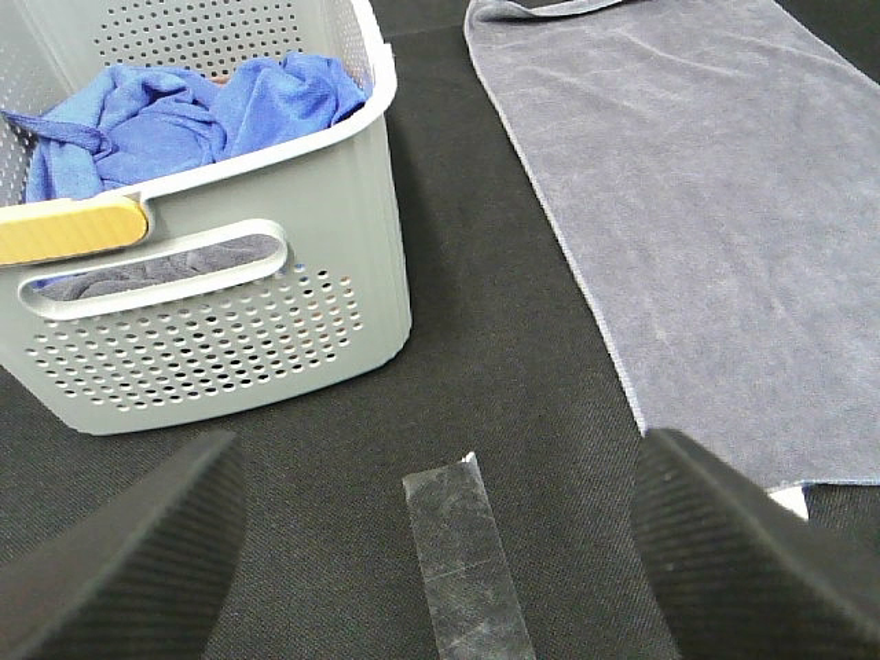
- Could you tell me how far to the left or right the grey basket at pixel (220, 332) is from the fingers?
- 11.1cm left
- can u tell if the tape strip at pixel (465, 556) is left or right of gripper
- Right
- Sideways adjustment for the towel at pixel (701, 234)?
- 19.4cm right
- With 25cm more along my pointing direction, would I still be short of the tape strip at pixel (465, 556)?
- No
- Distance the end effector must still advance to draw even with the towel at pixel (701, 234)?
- 36.8cm
